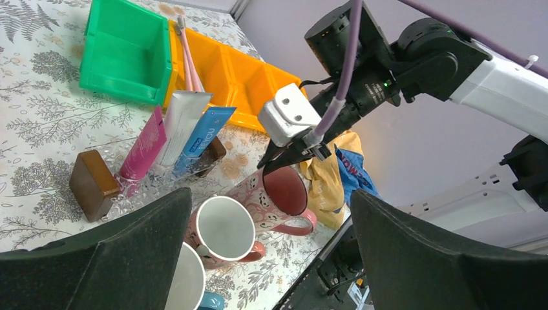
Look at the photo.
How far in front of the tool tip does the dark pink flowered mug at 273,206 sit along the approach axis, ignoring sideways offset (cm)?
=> 10.3 centimetres.
